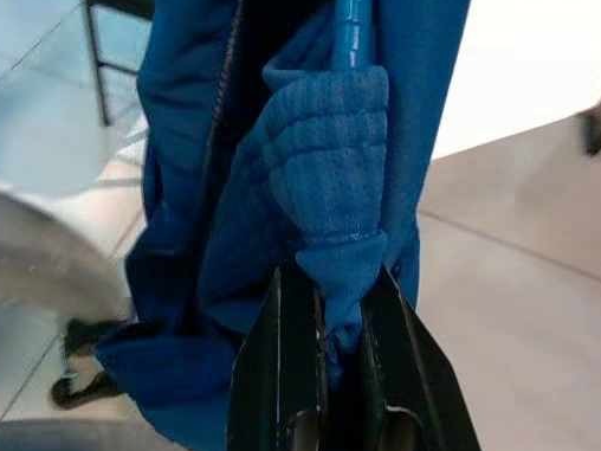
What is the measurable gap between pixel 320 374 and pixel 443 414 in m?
0.018

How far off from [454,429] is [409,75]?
55mm

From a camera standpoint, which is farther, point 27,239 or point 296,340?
point 27,239

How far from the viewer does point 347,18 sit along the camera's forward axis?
7.6cm

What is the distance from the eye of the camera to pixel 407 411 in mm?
66

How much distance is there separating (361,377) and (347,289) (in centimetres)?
1.3

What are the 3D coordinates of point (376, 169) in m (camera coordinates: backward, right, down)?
(-0.074, 0.012, -0.009)

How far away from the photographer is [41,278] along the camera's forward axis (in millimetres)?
477

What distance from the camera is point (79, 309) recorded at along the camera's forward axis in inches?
21.73

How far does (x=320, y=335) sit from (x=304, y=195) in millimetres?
21

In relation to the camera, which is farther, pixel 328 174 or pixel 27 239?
pixel 27 239

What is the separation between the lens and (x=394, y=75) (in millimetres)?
80

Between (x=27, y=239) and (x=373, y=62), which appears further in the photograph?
(x=27, y=239)

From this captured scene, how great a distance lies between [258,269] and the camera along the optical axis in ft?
0.366

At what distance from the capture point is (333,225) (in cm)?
7.4

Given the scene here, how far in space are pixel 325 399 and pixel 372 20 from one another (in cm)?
6.0

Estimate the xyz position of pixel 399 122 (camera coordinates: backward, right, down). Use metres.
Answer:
(-0.086, 0.018, -0.019)

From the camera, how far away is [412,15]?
0.077 metres

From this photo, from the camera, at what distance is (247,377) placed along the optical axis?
0.230 feet

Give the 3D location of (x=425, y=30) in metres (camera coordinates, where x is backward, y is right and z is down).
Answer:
(-0.078, 0.021, -0.033)

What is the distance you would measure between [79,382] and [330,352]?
33.84 inches
